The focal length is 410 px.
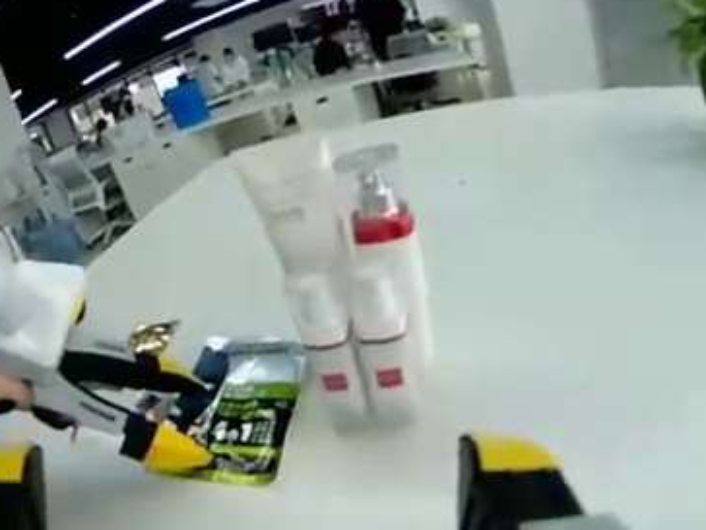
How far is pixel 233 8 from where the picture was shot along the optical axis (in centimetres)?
462.1

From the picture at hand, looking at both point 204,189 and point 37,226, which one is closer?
point 204,189

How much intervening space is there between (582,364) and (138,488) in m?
0.340

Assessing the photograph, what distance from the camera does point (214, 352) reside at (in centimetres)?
36.6

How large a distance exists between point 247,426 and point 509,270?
276 mm

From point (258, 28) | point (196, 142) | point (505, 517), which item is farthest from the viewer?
point (258, 28)

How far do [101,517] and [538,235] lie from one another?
0.485 metres

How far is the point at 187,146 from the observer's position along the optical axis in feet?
8.534

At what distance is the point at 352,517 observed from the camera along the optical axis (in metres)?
0.207

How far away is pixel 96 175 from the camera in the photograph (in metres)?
2.982

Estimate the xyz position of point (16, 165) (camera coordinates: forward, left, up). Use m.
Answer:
(3.159, 3.525, 1.108)

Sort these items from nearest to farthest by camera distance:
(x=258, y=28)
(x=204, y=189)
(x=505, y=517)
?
(x=505, y=517) < (x=204, y=189) < (x=258, y=28)

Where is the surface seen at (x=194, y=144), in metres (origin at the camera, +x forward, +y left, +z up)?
(2.601, 1.076, 0.854)

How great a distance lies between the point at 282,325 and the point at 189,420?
0.440ft

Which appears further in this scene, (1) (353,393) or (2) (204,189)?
(2) (204,189)

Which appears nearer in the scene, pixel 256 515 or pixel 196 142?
pixel 256 515

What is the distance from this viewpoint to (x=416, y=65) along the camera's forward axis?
2.470 m

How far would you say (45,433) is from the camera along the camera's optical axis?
295 mm

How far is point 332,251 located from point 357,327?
58 millimetres

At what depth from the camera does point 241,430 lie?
0.911ft

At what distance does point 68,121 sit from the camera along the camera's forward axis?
14.165 feet

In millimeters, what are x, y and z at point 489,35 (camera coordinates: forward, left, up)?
(2343, -1018, 1501)

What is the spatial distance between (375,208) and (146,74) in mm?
5820
